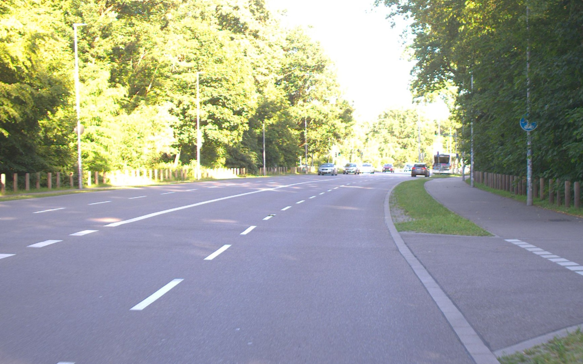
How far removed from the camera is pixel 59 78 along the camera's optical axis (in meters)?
46.3

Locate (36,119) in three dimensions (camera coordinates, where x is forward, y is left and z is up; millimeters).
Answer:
(47680, 10551, 2580)

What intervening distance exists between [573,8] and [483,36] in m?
12.0

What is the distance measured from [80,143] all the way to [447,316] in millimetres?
51332

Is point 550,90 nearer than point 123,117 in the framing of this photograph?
Yes

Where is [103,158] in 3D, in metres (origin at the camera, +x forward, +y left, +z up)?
(66.59, 10.84, 1.37)

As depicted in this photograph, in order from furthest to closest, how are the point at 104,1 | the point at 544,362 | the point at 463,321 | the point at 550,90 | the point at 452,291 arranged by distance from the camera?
the point at 104,1
the point at 550,90
the point at 452,291
the point at 463,321
the point at 544,362

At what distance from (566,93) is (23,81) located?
21.4 metres

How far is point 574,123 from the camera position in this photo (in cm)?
3297

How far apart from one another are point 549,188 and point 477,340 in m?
31.1

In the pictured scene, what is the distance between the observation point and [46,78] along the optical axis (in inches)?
1817

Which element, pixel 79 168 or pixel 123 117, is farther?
pixel 123 117

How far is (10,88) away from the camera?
1696 inches

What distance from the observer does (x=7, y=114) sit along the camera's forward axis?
42.7m

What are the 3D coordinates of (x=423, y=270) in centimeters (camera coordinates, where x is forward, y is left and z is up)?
(1621, -186, -124)

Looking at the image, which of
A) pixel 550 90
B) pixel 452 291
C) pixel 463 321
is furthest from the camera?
pixel 550 90

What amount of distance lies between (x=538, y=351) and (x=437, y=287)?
464 centimetres

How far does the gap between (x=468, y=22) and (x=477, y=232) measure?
28758 mm

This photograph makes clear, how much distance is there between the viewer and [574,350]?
9.34 m

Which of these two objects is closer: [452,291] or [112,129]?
[452,291]

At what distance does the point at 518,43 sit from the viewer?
143 feet

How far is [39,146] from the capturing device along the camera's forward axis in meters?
55.9

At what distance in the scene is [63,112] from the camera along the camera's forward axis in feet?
182
